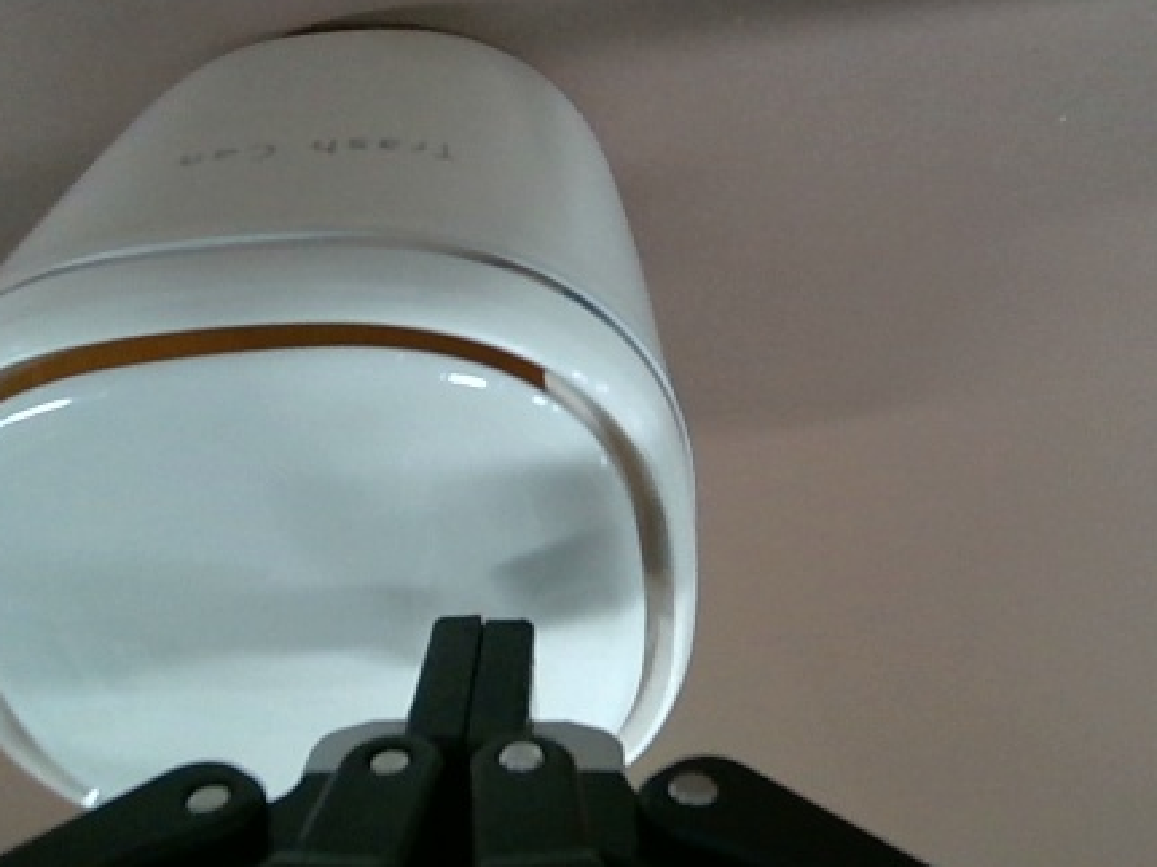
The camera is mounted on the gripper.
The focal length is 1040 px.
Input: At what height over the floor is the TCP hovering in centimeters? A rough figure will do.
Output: 15 centimetres.
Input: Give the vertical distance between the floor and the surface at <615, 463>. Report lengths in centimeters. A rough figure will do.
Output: 13 centimetres.
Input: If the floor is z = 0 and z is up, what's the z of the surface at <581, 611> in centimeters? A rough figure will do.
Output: 14 centimetres.
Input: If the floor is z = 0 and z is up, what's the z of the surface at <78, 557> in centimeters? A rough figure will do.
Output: 14 centimetres.
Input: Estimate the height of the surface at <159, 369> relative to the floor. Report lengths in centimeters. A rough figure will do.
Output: 14 centimetres.
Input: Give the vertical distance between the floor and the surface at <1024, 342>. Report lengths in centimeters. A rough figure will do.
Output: 0 centimetres.
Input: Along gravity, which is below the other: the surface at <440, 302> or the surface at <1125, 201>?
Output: The surface at <1125, 201>.
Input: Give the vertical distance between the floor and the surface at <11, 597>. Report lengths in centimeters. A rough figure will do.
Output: 14 centimetres.
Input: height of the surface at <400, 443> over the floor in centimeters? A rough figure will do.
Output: 14 centimetres.
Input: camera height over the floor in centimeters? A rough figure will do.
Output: 25 centimetres.
